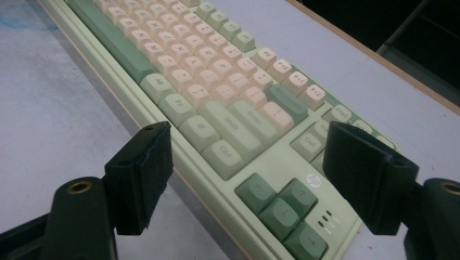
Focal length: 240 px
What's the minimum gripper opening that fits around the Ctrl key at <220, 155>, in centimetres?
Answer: 2.3 cm wide.
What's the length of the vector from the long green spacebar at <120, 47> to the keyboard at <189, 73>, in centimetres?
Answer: Straight line: 5.5 cm.
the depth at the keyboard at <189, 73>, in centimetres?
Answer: Looks like 18.6 cm.
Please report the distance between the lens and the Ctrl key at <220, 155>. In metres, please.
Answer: Somewhere near 0.143 m.
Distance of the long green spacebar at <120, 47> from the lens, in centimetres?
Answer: It's roughly 18.0 cm from the lens.
